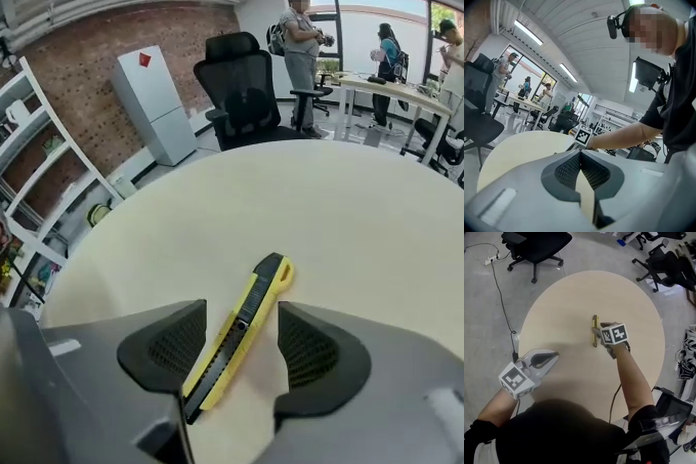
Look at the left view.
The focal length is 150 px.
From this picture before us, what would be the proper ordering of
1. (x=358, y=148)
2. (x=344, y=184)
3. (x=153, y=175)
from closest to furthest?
(x=344, y=184)
(x=358, y=148)
(x=153, y=175)

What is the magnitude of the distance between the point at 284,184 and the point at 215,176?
126mm

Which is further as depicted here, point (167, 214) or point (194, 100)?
point (194, 100)

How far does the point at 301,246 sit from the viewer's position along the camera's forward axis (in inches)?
6.38

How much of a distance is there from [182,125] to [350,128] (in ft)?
7.934

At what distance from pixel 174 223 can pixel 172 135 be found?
2190 millimetres

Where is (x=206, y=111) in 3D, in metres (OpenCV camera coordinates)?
(-0.544, -2.427, 2.623)

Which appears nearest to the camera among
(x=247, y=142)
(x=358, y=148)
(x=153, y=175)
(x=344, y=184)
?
(x=344, y=184)

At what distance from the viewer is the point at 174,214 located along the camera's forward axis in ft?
0.802

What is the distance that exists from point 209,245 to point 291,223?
0.106 meters

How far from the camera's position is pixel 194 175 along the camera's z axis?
0.293 meters

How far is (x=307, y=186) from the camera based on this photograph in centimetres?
20.5

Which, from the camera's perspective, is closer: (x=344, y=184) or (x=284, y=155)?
(x=344, y=184)

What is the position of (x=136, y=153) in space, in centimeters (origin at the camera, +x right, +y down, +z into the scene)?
(-152.0, -123.3, 208.7)

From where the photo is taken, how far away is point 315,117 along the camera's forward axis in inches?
77.97

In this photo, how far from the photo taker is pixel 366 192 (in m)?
0.170

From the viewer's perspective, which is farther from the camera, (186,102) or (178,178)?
(186,102)

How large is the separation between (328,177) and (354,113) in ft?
10.528

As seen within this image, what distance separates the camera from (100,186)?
5.701 feet

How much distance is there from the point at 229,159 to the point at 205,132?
3024mm

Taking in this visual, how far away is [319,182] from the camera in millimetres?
202

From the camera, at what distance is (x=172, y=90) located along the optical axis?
1.489 m

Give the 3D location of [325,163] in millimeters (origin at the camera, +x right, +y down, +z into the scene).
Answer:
(156, -114, 218)
